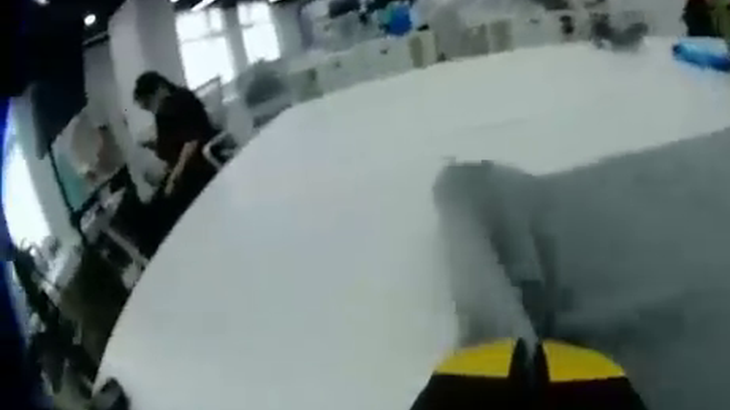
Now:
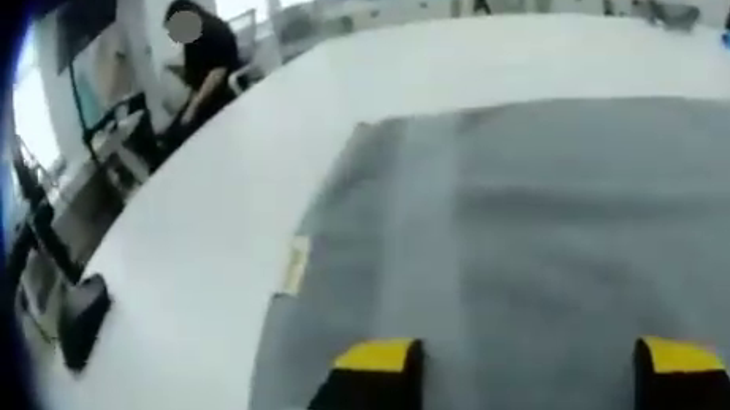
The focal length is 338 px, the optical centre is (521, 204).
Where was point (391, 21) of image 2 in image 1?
[353, 74]
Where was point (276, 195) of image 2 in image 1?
[246, 300]
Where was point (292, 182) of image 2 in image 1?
[258, 287]
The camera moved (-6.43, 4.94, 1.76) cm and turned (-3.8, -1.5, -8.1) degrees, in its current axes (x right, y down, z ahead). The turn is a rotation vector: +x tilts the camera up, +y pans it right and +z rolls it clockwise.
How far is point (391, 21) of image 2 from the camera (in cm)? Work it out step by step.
In image 1: (353, 74)
Lens distortion: too large to triangulate
Estimated depth ≈ 205.4 cm
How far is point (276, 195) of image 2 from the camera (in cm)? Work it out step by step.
In image 1: (246, 300)
Lens distortion: too large to triangulate
Estimated depth ≈ 24.0 cm
